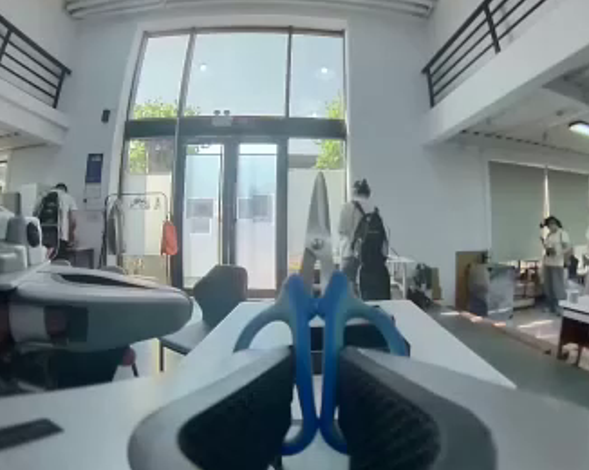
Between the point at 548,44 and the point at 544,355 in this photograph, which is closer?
the point at 548,44

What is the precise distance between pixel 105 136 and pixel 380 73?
4594 millimetres

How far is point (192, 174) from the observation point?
4167 millimetres

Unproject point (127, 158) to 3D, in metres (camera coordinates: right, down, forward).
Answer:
(-2.792, -1.221, 4.086)

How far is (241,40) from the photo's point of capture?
4.111 metres

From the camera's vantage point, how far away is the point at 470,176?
3995 millimetres

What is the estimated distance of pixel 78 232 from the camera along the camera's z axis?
148.47 inches

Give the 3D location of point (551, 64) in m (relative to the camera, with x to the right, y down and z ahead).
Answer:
(2.137, -1.404, 1.437)

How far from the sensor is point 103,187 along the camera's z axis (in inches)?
149.12

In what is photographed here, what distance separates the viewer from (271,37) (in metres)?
4.120

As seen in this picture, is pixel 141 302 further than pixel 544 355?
No

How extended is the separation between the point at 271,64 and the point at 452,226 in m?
4.098

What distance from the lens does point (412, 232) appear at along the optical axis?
3980mm

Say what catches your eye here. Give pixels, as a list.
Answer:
- blue handles [324,353]

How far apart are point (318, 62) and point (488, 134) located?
3266 millimetres

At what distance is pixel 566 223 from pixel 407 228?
144.91 inches

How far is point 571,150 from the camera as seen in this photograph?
394.6 cm

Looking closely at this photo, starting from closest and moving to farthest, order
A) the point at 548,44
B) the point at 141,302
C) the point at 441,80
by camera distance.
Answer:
the point at 141,302, the point at 548,44, the point at 441,80
